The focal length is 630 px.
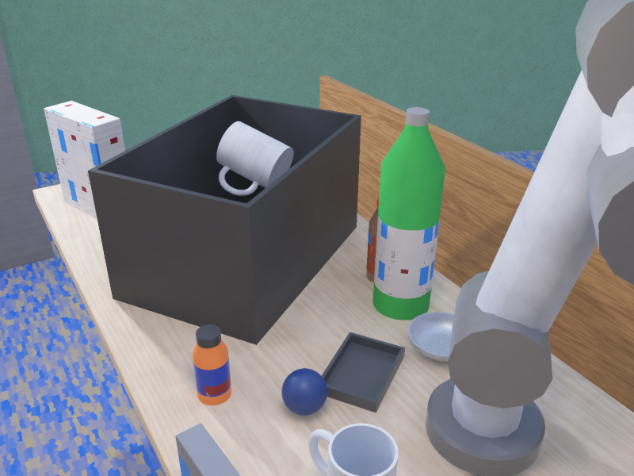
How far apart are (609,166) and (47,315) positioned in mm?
2262

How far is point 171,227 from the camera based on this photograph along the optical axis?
2.833 ft

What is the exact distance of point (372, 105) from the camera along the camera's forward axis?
142.6cm

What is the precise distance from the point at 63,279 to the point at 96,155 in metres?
1.596

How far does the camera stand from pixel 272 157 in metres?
1.029

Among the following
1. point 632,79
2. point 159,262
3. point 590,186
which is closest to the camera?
point 632,79

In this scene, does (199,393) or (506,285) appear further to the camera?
(199,393)

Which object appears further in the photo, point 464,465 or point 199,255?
point 199,255

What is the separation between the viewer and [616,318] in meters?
1.001

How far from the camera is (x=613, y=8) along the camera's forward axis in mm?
473

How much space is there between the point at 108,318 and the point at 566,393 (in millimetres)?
655

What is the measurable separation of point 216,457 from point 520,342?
322 mm

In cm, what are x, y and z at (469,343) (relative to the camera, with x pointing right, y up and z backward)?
(15.3, -10.6, -63.4)

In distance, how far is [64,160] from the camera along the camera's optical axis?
1.210m

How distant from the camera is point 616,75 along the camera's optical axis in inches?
18.80

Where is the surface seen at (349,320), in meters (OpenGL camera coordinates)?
(0.048, -0.123, -0.950)

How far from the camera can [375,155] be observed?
4.812ft

